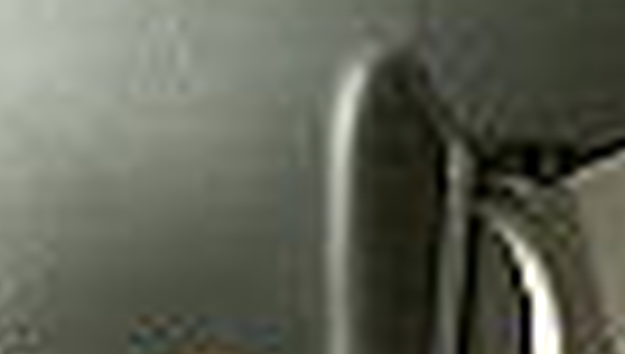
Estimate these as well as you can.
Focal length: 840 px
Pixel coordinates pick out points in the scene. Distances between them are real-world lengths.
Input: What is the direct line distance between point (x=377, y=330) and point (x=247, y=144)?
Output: 95 mm
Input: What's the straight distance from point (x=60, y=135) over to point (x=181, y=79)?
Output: 53 mm
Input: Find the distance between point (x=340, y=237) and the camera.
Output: 361 mm
